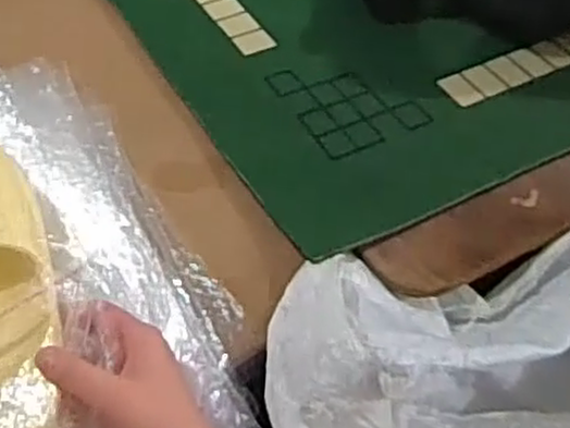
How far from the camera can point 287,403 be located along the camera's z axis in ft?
1.933

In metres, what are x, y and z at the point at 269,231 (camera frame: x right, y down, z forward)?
(-0.015, 0.013, 0.675)

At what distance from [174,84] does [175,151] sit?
0.096 metres

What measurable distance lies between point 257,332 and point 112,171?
0.179m

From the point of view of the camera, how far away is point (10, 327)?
53.5 centimetres

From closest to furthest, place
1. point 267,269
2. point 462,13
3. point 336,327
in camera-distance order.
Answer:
point 336,327
point 267,269
point 462,13

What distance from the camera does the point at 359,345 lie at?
0.583 metres

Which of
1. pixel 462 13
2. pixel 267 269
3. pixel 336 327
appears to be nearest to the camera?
pixel 336 327

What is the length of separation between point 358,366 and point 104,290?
0.190 m

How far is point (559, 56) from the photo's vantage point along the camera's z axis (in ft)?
2.870

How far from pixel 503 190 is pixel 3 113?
1.450ft

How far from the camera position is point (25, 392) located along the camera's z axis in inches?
19.85

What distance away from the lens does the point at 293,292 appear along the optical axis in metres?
0.624

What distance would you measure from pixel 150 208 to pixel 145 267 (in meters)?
0.063

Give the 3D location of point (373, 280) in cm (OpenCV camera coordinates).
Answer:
(6.8, 5.0, 66.5)

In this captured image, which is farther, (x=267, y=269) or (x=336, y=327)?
(x=267, y=269)

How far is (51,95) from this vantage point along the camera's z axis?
68.3cm

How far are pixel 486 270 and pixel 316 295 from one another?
15.6cm

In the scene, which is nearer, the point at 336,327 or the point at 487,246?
the point at 336,327

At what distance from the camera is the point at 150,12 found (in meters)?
0.834

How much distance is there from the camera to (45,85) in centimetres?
68.6

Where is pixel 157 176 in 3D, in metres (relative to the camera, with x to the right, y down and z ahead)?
(-0.115, -0.033, 0.700)
